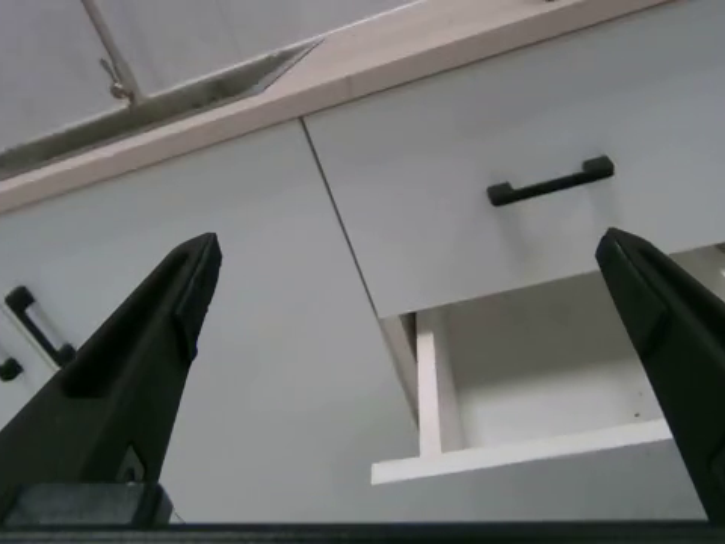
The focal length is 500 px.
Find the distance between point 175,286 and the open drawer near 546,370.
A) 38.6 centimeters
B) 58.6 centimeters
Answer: B
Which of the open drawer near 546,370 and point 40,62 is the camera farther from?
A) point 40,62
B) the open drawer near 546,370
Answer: A
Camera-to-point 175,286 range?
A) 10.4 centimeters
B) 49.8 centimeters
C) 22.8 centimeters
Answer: A
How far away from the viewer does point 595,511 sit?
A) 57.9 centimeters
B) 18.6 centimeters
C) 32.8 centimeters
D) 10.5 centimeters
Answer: C
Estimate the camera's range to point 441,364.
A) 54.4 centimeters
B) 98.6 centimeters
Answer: A
